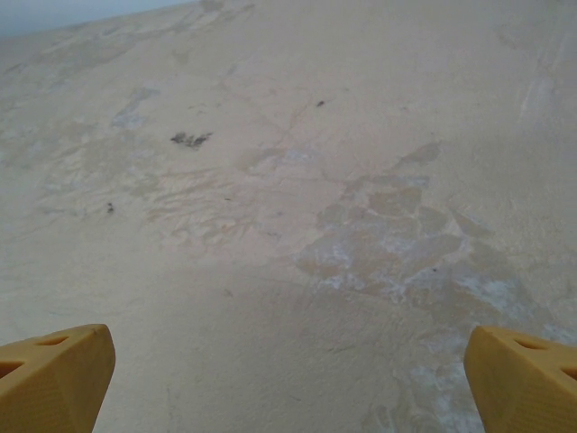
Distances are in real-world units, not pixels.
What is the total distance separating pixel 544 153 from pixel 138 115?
0.29m

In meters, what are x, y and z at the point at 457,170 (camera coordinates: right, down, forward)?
(0.098, -0.025, 0.202)

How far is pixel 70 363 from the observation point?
0.08 metres

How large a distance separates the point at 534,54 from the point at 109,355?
318 millimetres

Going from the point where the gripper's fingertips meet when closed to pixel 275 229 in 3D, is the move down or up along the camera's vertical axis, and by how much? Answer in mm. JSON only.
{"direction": "up", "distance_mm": 25}

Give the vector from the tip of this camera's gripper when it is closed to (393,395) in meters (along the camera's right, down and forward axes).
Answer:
(0.041, 0.037, 0.045)

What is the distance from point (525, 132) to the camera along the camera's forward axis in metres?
0.21

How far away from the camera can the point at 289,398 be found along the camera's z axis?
0.473 ft

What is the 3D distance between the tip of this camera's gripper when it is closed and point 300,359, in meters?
0.07

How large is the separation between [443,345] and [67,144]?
301 mm

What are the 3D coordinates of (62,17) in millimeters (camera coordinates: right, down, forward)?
(-293, -257, 461)

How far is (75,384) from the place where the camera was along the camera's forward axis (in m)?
0.08

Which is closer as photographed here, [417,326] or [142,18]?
[417,326]

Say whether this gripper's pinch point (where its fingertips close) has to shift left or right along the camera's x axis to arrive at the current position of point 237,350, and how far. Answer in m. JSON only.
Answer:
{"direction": "left", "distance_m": 0.023}

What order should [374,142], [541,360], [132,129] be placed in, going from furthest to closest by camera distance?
[132,129]
[374,142]
[541,360]

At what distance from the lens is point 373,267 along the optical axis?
17.4 cm

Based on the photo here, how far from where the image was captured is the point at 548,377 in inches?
2.56

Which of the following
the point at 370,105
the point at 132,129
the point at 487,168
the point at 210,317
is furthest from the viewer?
the point at 132,129

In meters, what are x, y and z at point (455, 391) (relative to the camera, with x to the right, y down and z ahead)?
(0.065, 0.068, 0.135)

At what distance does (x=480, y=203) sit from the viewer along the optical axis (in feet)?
0.61

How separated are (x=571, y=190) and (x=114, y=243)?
25.3 centimetres

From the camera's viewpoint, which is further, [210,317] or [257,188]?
[257,188]

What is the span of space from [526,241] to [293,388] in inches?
5.05

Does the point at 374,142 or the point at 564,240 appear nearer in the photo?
the point at 564,240

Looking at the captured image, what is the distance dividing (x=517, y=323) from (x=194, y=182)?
19.1cm

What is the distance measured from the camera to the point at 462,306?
155 millimetres

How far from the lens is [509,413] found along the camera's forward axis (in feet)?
0.25
